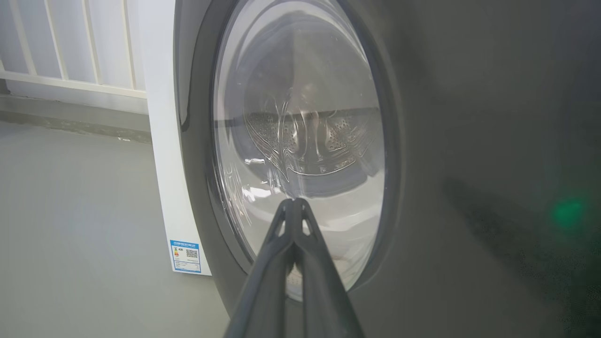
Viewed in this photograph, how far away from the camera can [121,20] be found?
35.40 inches

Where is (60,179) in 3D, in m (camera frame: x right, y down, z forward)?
(-0.869, 0.062, 0.814)

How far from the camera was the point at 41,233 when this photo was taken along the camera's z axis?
61.1 cm

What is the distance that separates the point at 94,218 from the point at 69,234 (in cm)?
7.5

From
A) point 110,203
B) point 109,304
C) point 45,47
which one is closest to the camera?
point 109,304

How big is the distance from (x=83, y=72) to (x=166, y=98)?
1.01 meters

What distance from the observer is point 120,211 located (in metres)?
0.74

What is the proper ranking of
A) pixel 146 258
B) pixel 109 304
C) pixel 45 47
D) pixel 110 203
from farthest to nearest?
pixel 45 47, pixel 110 203, pixel 146 258, pixel 109 304

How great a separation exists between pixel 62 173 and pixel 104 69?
0.47 metres

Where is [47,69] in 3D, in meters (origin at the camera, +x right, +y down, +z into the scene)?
(-1.110, -0.409, 0.968)

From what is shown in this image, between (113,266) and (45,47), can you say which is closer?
(113,266)

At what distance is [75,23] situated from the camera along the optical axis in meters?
0.89

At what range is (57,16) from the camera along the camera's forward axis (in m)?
0.87

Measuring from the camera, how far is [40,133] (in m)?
1.05

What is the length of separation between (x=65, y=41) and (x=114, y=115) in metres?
0.35

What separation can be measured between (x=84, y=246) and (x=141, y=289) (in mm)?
227

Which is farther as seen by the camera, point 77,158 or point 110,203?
point 77,158

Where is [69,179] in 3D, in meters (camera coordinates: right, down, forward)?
(-0.842, 0.062, 0.823)

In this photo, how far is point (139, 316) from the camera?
1.592 feet

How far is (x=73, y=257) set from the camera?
1.871 feet

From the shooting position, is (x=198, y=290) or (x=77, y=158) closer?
(x=198, y=290)

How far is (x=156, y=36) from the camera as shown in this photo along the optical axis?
13.00 inches

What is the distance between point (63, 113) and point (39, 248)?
792 mm
